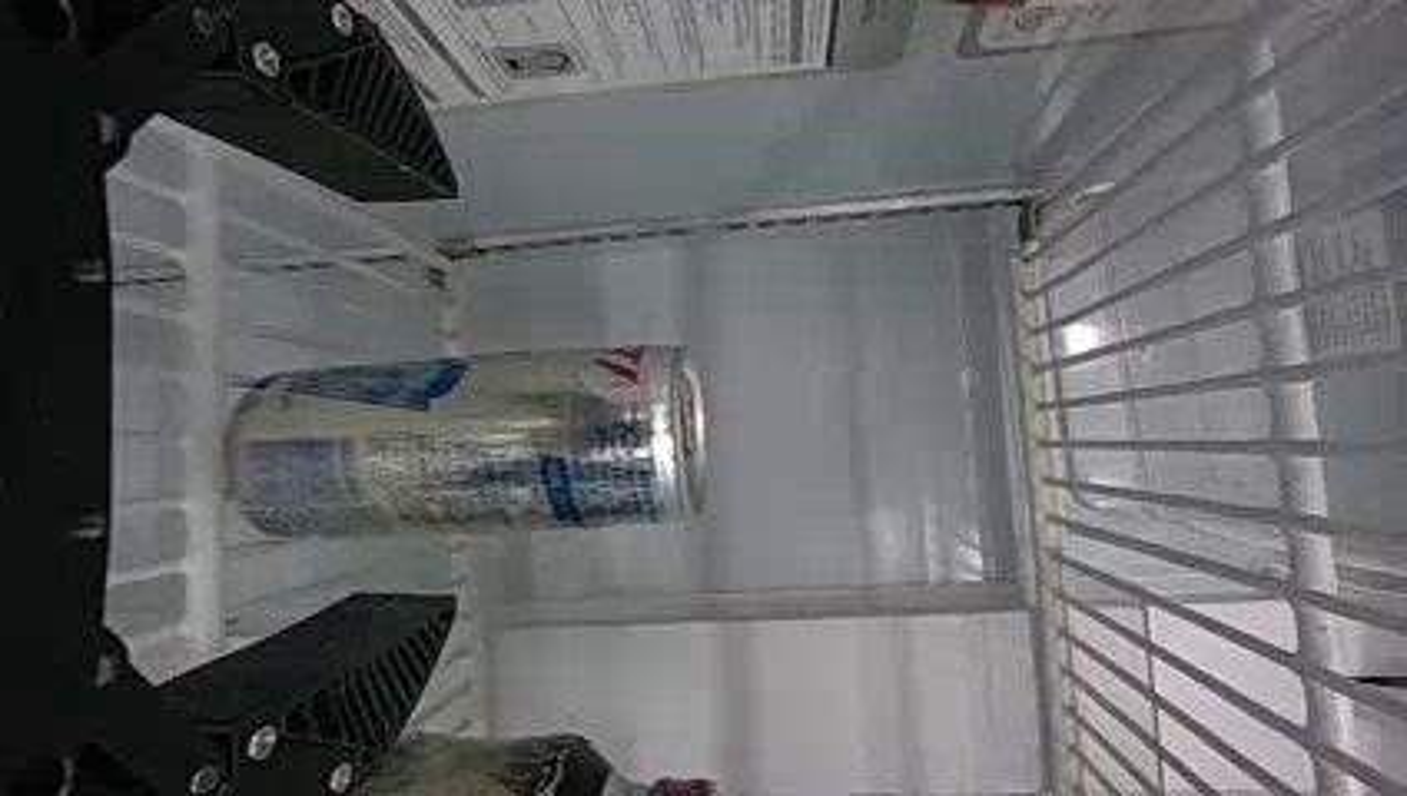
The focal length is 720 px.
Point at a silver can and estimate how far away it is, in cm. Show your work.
Pixel: (545, 439)
Edge pixels: (460, 360), (470, 533)
Apparent size = sqrt((470 - 460)**2 + (533 - 360)**2) = 173 px
Physical size ~ 4.9 cm
Depth = focal length * physical size / apparent size = 720 * 4.9 / 173 = 20.4 cm
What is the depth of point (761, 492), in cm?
35.9
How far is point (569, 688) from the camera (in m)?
0.352
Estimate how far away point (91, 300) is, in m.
0.080
